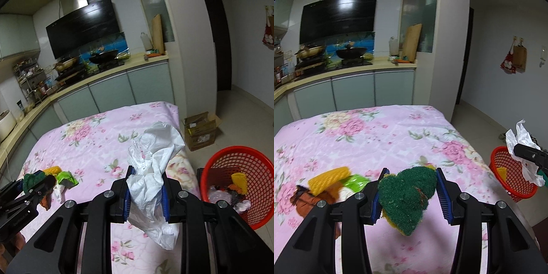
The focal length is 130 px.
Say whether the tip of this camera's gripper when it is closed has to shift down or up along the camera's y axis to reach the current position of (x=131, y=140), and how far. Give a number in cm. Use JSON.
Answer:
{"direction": "up", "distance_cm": 2.8}

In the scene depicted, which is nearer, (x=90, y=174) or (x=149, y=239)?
(x=149, y=239)

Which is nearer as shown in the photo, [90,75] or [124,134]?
[124,134]

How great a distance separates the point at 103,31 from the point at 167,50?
0.793 metres

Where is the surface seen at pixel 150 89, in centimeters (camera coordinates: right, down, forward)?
(11.7, -44.2, 113.7)

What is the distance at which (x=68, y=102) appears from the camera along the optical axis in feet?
3.601

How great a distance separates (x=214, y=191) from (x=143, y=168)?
0.889ft

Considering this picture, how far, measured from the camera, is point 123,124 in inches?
16.32

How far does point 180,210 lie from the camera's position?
6.3 cm

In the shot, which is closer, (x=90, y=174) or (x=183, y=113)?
(x=90, y=174)

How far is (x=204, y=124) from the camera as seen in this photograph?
3.081ft

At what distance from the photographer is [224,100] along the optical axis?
5.047 feet

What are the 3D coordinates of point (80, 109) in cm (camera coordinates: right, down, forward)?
(-54.8, -27.0, 115.9)

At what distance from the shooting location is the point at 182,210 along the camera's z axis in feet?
0.207

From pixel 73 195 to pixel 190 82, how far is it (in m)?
0.985

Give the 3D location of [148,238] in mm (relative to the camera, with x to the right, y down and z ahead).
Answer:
(15, 157, 154)

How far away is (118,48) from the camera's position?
129.9 cm

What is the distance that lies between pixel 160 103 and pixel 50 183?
43.1cm

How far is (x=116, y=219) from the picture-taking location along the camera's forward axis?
0.063m

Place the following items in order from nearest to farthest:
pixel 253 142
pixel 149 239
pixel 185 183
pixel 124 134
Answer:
pixel 149 239
pixel 185 183
pixel 124 134
pixel 253 142

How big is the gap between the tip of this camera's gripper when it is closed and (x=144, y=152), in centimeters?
3.1

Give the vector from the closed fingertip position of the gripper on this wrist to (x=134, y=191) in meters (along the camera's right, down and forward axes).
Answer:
(-0.012, 0.000, -0.043)

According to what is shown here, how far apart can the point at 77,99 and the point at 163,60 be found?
852mm

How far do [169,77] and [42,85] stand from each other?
1.467m

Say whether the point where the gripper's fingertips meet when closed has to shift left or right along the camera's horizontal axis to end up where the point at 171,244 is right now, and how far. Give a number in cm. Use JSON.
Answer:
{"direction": "right", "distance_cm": 1.8}

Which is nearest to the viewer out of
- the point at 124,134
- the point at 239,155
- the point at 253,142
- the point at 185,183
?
the point at 185,183

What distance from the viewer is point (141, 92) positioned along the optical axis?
3.765ft
